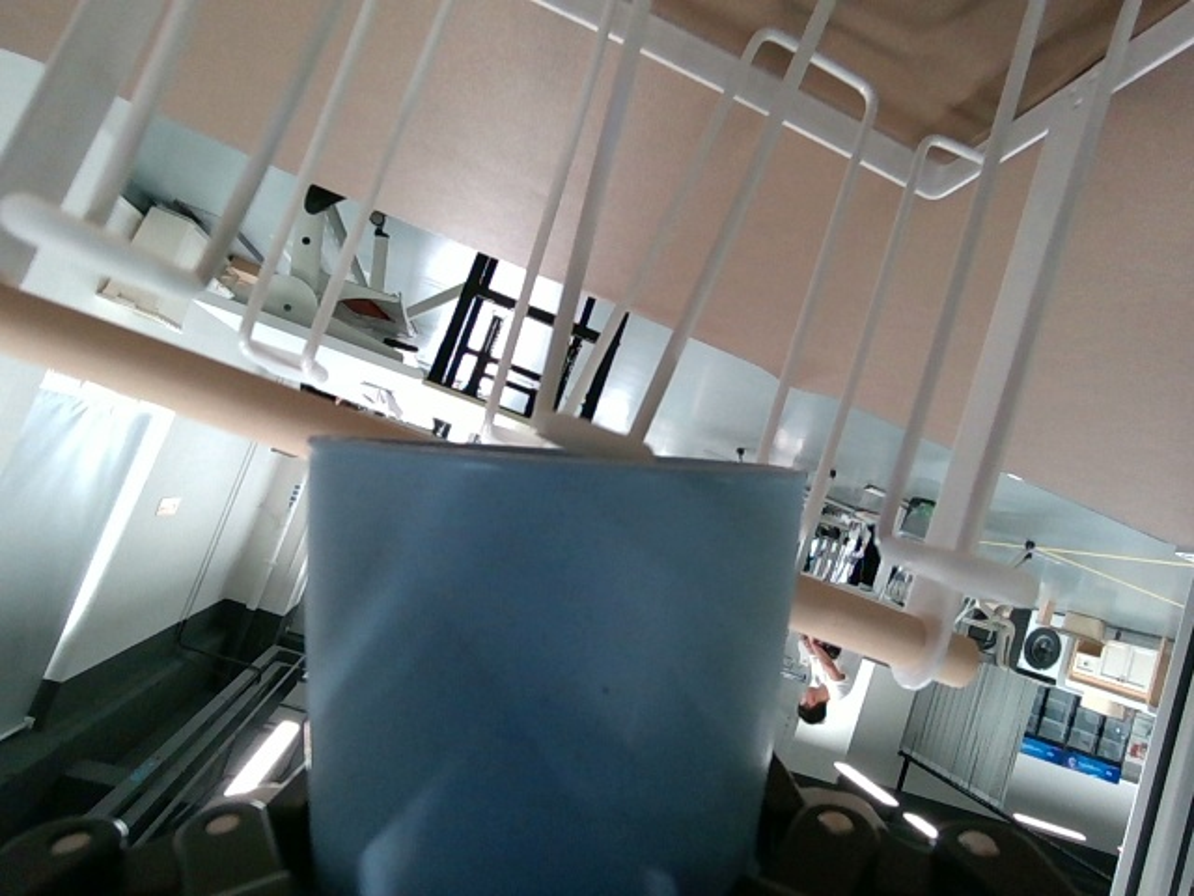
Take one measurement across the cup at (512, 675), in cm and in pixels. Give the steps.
Real size ≈ 6.7 cm
Opposite edges: (308, 666), (779, 687)
Size in pixels = √((779 − 308)² + (687 − 666)²) = 471 px
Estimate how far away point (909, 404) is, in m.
0.52
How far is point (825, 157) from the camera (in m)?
0.28
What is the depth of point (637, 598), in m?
0.09
